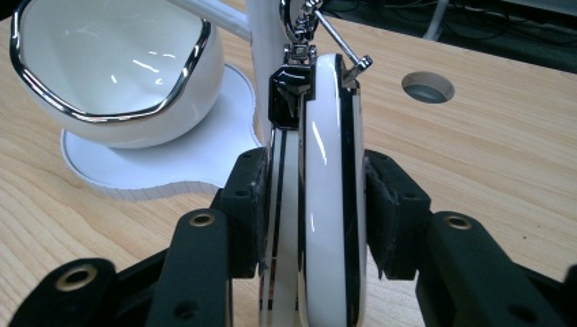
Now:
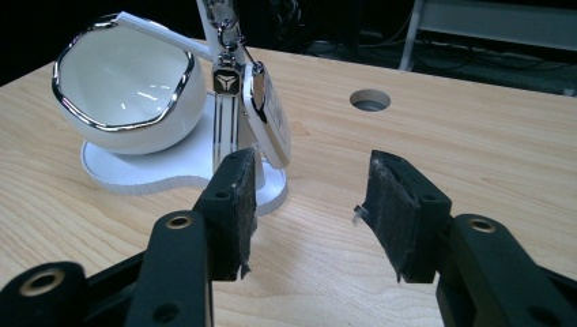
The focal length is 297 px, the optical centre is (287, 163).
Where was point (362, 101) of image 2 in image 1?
[414, 86]
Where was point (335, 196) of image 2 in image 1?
hidden
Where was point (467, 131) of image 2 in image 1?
[559, 141]
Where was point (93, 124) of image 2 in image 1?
[68, 111]
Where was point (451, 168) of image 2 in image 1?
[540, 193]
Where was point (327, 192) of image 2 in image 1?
hidden
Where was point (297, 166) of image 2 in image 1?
hidden
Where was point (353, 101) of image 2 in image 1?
[403, 86]
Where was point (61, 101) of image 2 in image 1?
[22, 74]
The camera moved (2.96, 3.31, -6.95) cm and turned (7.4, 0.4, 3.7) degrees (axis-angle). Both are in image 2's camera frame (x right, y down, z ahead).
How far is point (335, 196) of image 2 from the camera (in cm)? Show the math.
In image 1: hidden, so can't triangulate
Depth ≈ 26.7 cm
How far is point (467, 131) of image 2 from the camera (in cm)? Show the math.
In image 1: (559, 141)
Lens distortion: small
With the camera's turn undone = (559, 141) rotated by (-7.4, -0.4, -3.7) degrees = (553, 162)
Shift in x = 553 - 467 = 86 px
Pixels from centre = 553 - 287 = 266 px
Depth = (focal length × move right - pixels from centre × move ahead) / shift = (297 × 2.96 - 266 × (-6.95)) / 86 = (879.12 - (-1848.7)) / 86 = 2727.82 / 86 = 31.7 cm
